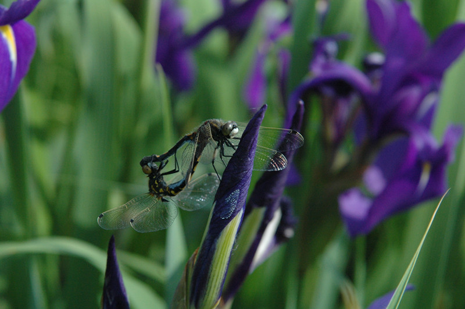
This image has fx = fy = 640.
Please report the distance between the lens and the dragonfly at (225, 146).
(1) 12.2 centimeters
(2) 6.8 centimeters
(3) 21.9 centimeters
(3) 21.9 centimeters
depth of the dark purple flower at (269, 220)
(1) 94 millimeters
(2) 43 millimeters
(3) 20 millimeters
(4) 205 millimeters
(4) 205 millimeters
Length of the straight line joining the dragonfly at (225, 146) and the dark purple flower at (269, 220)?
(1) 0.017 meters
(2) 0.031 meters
(2) 0.031 meters
